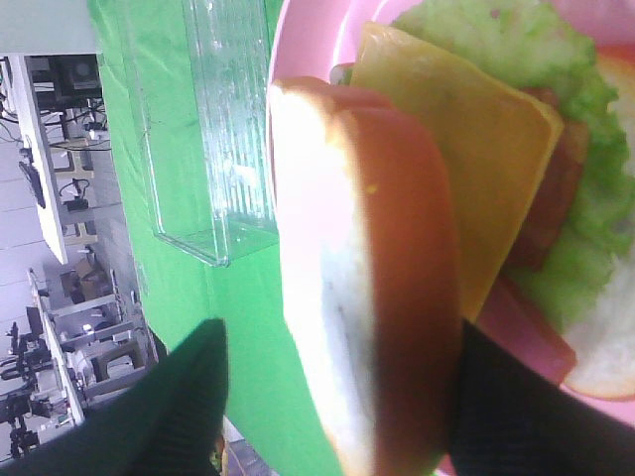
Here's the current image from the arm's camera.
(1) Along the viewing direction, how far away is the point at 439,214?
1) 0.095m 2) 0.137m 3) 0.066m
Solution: 1
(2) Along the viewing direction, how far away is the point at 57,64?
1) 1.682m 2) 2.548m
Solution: 2
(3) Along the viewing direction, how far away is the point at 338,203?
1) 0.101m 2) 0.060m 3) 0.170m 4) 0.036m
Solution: 1
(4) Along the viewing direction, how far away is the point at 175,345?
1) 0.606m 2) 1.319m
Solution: 1
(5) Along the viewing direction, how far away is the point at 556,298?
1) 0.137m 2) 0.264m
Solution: 1
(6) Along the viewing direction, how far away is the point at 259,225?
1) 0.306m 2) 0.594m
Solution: 1
